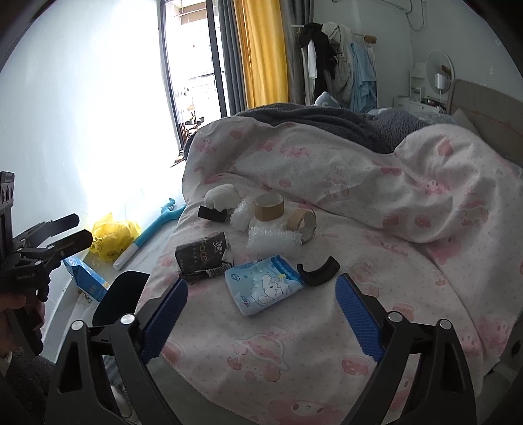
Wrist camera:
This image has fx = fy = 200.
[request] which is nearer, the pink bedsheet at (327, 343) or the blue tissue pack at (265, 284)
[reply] The pink bedsheet is closer.
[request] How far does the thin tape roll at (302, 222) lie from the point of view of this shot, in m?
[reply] Depth: 0.278m.
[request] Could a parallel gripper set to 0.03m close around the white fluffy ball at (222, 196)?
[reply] No
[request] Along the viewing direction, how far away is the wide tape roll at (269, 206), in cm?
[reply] 27.3cm or so.
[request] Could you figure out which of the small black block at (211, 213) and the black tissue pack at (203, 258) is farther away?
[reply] The small black block is further.
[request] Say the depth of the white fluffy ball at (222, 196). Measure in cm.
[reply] Looks like 31.6cm.
